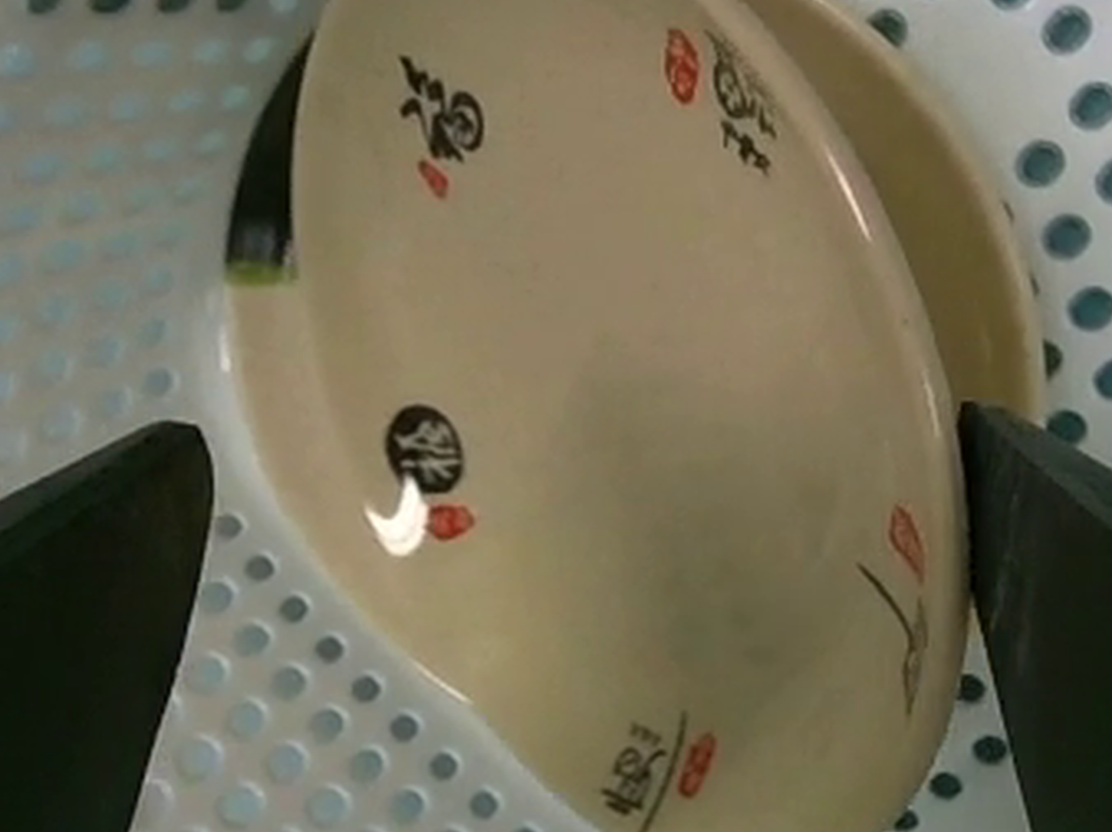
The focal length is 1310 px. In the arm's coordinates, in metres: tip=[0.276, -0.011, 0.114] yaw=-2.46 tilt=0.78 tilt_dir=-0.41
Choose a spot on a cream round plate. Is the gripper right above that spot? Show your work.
Cream round plate: pixel (630, 366)
Where the gripper would land: (700, 361)
Gap right in the picture ≈ -0.015 m
Gap up in the picture ≈ -0.004 m
Picture right, in the arm's axes = (cos(yaw), sin(yaw)) = (cos(-2.46), sin(-2.46)) = (-0.777, -0.630)
Picture up, in the arm's axes = (-sin(yaw), cos(yaw)) = (0.630, -0.777)
Move = gap right × picture right + gap up × picture up = -0.015 × (-0.777, -0.630) + (-0.004) × (0.630, -0.777) = (0.009, 0.013) m
Goal = tip + move = (0.276, -0.011) + (0.009, 0.013) = (0.285, 0.002) m
Distance to move = √(0.009² + 0.013²) = 0.016 m
Lined up (within 0.02 m)? 0.016 < 0.02, so yes
